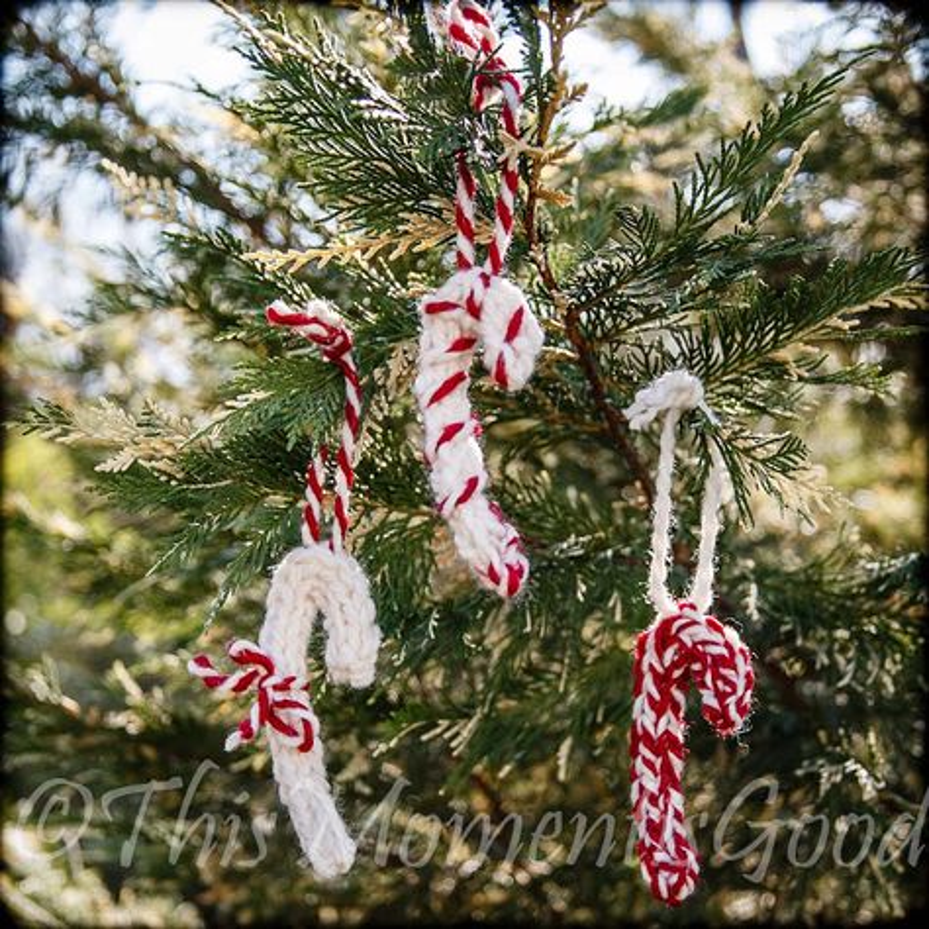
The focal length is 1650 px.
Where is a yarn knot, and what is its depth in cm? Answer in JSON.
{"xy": [267, 690], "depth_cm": 49.7}
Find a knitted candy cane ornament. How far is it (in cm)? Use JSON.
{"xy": [294, 626], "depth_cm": 50.7}
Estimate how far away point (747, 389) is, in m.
0.560
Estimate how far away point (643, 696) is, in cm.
52.4
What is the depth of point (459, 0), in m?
0.513
